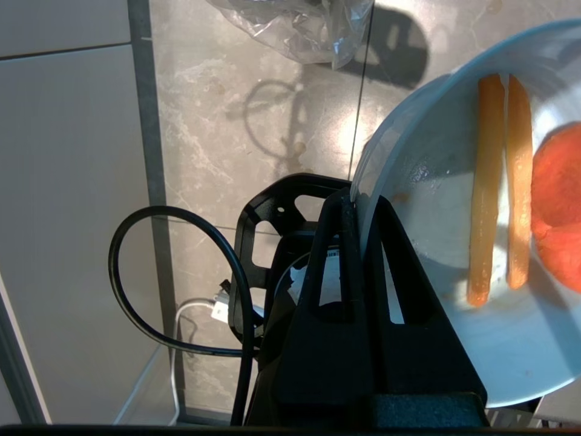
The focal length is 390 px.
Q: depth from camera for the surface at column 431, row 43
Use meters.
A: 0.626 metres
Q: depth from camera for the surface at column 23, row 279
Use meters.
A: 0.472 metres
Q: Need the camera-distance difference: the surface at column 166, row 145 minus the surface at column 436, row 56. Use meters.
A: 0.154 metres
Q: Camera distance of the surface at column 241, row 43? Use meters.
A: 0.677 metres
